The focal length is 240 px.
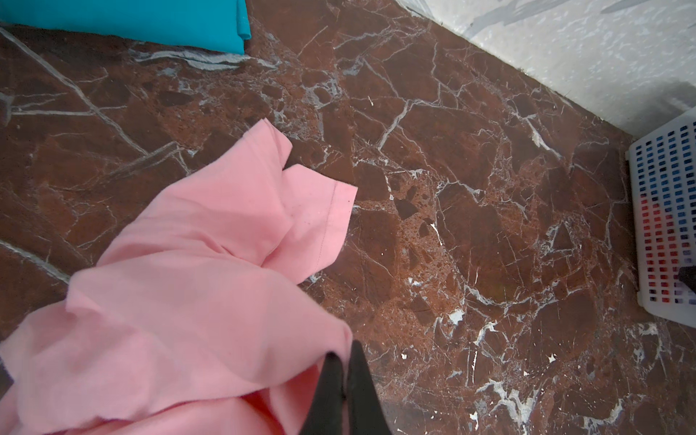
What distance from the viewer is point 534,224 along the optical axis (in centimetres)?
34.6

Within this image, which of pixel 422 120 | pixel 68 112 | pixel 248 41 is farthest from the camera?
pixel 422 120

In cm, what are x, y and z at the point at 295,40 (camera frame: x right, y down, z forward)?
(-5.8, -18.6, 27.6)

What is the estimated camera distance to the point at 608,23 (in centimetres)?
34.1

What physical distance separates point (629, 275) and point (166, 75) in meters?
0.681

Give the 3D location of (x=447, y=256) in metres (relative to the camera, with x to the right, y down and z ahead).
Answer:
(0.120, 0.045, 0.291)

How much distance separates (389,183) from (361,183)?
0.112ft

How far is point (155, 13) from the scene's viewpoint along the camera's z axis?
0.206 metres

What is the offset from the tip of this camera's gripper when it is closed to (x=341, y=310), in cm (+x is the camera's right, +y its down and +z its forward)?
(-0.4, 3.6, 14.9)

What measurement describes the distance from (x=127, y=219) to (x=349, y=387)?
0.747ft

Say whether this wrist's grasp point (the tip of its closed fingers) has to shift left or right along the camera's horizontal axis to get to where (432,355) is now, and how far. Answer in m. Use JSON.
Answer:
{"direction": "right", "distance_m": 0.094}

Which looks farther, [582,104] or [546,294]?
[582,104]

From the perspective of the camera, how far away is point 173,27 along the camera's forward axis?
0.213m

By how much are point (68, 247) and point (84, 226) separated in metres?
0.017

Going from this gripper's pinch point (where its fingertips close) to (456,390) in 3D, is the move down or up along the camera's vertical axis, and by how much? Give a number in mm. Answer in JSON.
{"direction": "down", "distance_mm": 127}

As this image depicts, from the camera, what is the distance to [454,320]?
0.280m

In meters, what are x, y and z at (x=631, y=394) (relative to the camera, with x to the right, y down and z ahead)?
(0.411, 0.240, 0.351)

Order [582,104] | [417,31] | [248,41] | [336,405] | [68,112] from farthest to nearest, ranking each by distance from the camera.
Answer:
1. [582,104]
2. [417,31]
3. [248,41]
4. [68,112]
5. [336,405]

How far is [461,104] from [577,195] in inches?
9.42

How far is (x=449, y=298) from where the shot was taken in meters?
0.283

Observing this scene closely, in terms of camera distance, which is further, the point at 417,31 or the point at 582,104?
the point at 582,104

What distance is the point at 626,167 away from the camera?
442mm

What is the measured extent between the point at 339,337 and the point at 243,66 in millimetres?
267

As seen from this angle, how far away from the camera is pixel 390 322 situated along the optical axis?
0.256 meters

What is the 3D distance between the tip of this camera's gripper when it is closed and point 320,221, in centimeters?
16.3

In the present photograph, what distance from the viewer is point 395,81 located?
311 millimetres

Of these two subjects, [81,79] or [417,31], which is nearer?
[81,79]
